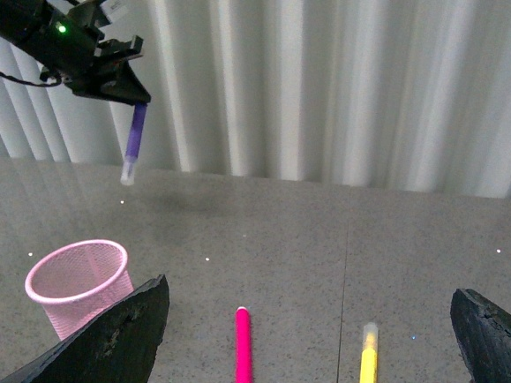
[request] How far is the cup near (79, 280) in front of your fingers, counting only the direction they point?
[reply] 20.4 centimeters
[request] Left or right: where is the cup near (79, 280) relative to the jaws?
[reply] left
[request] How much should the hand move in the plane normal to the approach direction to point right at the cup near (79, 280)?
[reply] 21.9 centimeters to the left, 17.0 centimeters down
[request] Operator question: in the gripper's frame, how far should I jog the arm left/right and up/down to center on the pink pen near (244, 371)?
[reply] 4.4 centimeters to the left, 22.0 centimeters down
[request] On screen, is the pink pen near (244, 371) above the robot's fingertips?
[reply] no
